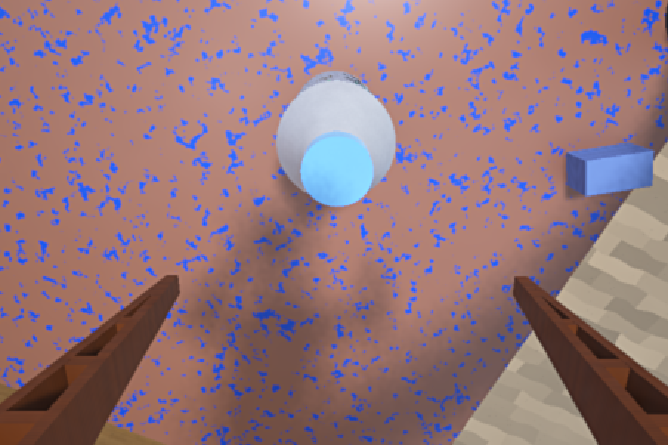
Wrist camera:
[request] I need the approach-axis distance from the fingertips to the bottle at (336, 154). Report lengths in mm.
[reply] 57mm more.
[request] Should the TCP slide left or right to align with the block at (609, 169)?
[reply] My answer: right.
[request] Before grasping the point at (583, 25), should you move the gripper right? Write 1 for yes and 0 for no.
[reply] 1
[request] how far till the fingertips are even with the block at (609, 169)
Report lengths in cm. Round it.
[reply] Around 22cm forward.
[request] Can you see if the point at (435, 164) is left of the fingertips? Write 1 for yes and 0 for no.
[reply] 0
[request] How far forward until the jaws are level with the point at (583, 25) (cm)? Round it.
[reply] Roughly 25cm ahead of the tips.
